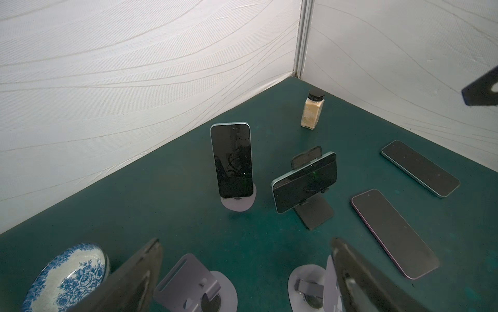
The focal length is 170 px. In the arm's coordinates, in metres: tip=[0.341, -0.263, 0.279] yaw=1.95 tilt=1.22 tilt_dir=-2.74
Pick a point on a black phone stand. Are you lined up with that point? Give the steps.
Black phone stand: at (313, 210)
Going straight down, the gripper lands at: (256, 299)
Offset right in the image ~ 0.130 m
Offset up in the image ~ 0.135 m
Image right, in the arm's axes = (cos(yaw), sin(yaw)) = (cos(1.95), sin(1.95)) = (-0.370, 0.929)
Image up, in the arm's axes = (-sin(yaw), cos(yaw)) = (-0.929, -0.370)
Move = offset right * image right + offset up * image up = 0.130 * (-0.370, 0.929) + 0.135 * (-0.929, -0.370) = (-0.174, 0.071) m
Goal = tip + move = (0.341, -0.263) + (-0.174, 0.071) = (0.167, -0.192) m
Distance to move = sqrt((-0.174)**2 + 0.071**2) = 0.188 m
Lined up (within 0.02 m)? 0.188 >= 0.02, so no
